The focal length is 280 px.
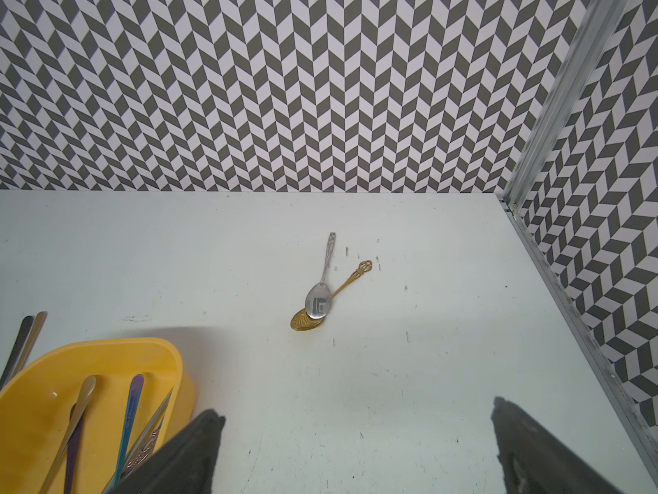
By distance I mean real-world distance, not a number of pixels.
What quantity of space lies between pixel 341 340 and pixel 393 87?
15.34 inches

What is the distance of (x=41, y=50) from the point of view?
1.500 feet

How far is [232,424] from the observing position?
0.298 metres

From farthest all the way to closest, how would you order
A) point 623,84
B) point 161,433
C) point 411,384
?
point 623,84
point 411,384
point 161,433

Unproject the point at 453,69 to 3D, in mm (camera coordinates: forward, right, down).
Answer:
(447, 201, -264)

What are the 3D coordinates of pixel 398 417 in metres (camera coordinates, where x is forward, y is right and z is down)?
(0.300, 0.079, 0.179)

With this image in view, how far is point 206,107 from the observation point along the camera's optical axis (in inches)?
19.83

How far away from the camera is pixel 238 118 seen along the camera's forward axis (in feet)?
1.687

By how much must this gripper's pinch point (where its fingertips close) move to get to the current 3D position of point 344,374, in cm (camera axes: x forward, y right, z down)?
(24.1, 1.6, 9.2)

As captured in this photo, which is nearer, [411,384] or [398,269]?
[411,384]

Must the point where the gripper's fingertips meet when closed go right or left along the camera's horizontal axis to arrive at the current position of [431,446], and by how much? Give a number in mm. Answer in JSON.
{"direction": "right", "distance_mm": 104}

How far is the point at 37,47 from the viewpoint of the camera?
45.5 centimetres

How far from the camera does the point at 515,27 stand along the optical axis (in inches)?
15.98

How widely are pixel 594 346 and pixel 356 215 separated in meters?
0.423

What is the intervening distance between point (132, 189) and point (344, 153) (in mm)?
462

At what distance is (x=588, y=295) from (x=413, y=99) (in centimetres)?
41.0

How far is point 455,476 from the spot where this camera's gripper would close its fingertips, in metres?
0.264

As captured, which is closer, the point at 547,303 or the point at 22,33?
the point at 547,303

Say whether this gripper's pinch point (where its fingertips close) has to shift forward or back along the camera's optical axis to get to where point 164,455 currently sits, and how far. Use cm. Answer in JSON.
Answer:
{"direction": "back", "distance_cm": 1.9}

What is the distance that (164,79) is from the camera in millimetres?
476

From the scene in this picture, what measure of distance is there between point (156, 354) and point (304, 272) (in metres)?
0.217

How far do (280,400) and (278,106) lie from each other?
1.426 ft

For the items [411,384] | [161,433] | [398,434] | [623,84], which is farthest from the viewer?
[623,84]

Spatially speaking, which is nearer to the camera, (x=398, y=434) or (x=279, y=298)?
(x=398, y=434)

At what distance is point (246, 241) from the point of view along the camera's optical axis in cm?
49.2

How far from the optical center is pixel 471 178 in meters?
0.571

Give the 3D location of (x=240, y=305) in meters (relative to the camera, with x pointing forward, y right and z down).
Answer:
(0.401, -0.126, 0.080)
